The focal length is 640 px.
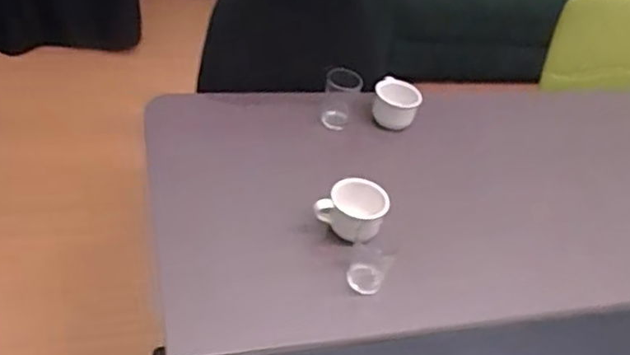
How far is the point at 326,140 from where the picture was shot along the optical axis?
1.239 metres

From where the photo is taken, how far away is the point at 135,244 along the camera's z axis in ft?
5.934

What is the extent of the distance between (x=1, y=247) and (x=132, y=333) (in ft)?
1.516

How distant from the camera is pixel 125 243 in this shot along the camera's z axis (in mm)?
1821

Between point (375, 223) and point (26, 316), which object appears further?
point (26, 316)

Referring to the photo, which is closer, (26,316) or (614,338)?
(614,338)

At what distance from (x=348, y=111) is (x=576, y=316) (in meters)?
0.560

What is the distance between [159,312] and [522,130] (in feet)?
3.425

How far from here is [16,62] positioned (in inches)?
91.07

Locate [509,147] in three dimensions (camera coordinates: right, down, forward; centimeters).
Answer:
(37.2, -5.8, 122.6)

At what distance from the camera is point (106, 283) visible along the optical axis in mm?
1765

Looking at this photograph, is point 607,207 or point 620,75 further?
point 620,75

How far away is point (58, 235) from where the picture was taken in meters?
1.836

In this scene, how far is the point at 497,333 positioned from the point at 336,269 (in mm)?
257

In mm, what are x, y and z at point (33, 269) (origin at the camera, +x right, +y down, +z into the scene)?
(-778, 255, 1770)

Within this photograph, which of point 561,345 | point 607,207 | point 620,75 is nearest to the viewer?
point 561,345

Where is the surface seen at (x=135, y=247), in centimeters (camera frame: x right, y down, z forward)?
(-50.7, 19.8, 180.8)

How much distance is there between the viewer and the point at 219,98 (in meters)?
1.250

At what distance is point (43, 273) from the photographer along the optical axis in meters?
1.772

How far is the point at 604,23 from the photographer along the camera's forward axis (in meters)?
1.720

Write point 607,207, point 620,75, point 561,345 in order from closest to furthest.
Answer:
point 561,345, point 607,207, point 620,75

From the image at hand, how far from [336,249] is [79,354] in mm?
955

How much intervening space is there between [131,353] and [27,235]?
1.537 ft
